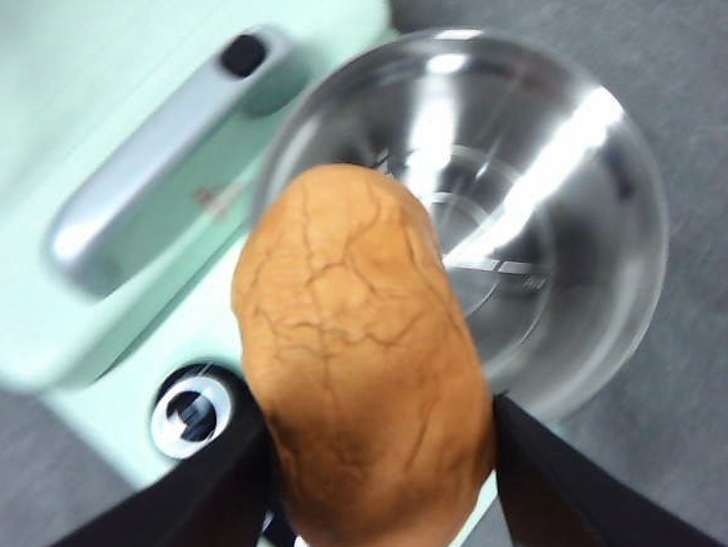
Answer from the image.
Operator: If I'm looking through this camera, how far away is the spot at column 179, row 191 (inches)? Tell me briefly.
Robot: The camera is 10.2 inches from the spot at column 179, row 191.
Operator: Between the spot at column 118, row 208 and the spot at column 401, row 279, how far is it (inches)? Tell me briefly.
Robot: Straight line: 6.1 inches.
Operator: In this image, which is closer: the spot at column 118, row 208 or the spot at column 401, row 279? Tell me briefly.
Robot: It's the spot at column 401, row 279.
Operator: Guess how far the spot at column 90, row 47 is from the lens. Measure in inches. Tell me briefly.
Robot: It's roughly 10.8 inches from the lens.
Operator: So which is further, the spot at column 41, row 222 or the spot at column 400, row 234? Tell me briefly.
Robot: It's the spot at column 41, row 222.
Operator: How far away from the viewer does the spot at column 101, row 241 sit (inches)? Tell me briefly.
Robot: Depth: 8.9 inches.
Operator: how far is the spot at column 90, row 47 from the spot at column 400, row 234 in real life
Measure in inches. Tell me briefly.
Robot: Straight line: 9.1 inches.
